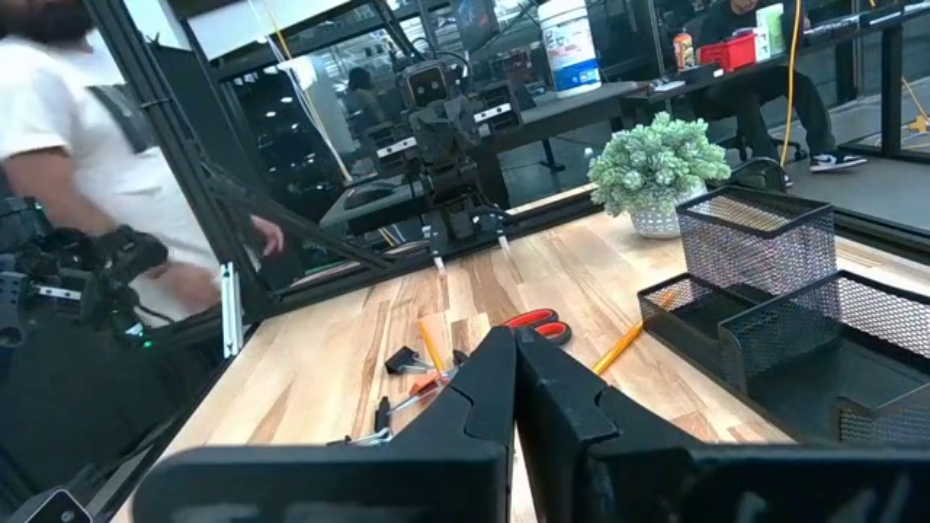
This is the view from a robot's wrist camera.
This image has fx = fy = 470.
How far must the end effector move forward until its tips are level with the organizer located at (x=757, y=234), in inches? I'd say 8.0 in.
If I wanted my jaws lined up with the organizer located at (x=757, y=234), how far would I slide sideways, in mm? Around 178 mm to the right.
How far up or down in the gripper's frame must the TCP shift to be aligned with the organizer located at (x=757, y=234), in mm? Go 36 mm down.
